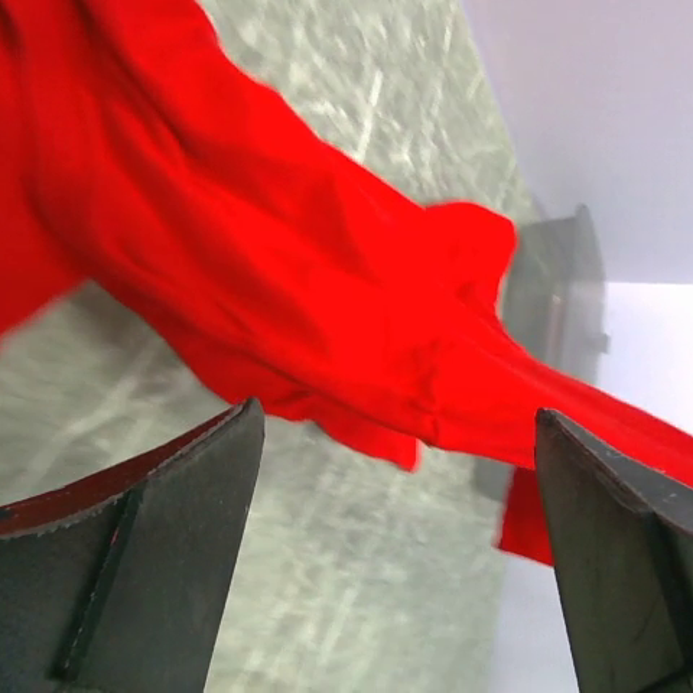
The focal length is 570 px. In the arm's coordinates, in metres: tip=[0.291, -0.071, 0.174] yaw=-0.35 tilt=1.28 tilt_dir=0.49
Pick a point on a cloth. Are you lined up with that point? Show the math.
Cloth: pixel (130, 165)
Where the gripper would land if lowered vertically: (23, 376)
Gap right in the picture ≈ 0.025 m
Gap up in the picture ≈ 0.083 m
Picture right, in the arm's axes = (cos(yaw), sin(yaw)) = (cos(-0.35), sin(-0.35)) = (0.939, -0.343)
Picture up, in the arm's axes = (-sin(yaw), cos(yaw)) = (0.343, 0.939)
Move = gap right · picture right + gap up · picture up = 0.025 · (0.939, -0.343) + 0.083 · (0.343, 0.939) = (0.052, 0.069) m
Goal = tip + move = (0.291, -0.071) + (0.052, 0.069) = (0.343, -0.002) m
Distance to move = √(0.052² + 0.069²) = 0.086 m
Lined up (within 0.02 m)? 0.086 ≥ 0.02, so no
